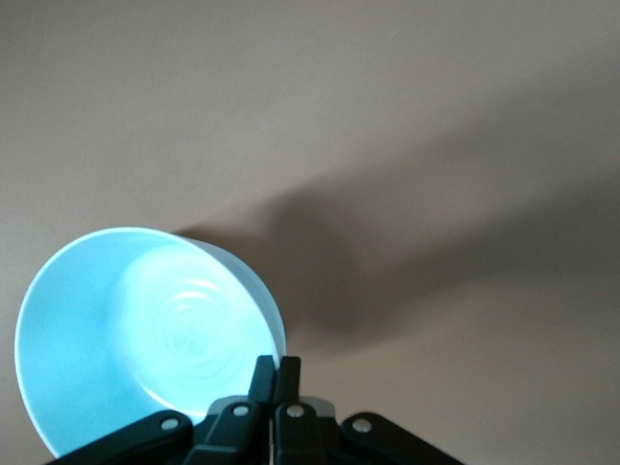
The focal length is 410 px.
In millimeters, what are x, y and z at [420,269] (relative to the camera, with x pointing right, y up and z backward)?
(73, -24, -267)

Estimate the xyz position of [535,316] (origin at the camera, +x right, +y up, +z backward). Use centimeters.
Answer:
(14.4, -5.4, -25.8)

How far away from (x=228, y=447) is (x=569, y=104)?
9.44 inches

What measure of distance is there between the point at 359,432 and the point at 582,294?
0.211 m

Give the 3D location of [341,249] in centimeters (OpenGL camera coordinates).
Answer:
(2.2, -1.2, -27.5)

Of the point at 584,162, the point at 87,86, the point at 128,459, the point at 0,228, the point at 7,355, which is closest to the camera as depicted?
the point at 128,459

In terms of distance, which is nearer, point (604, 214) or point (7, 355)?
point (604, 214)

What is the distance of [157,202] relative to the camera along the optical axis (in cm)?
29.6

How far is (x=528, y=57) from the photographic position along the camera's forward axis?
0.223m

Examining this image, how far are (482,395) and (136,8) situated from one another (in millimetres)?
350

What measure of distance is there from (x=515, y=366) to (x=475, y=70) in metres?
0.190

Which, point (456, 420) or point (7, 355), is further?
point (7, 355)

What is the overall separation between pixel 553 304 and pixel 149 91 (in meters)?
0.300

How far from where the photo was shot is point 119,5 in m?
0.267

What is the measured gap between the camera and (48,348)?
190 millimetres

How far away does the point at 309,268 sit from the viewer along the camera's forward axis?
28.3cm

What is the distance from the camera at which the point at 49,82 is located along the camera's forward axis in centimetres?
29.1

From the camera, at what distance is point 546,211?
0.241 meters

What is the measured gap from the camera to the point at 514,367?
26.9 cm

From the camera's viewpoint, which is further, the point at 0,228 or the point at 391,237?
the point at 0,228

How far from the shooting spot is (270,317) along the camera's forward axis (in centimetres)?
16.9

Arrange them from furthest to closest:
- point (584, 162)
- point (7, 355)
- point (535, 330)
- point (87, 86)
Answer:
point (7, 355)
point (87, 86)
point (535, 330)
point (584, 162)

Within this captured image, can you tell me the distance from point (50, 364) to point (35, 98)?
21.1 centimetres
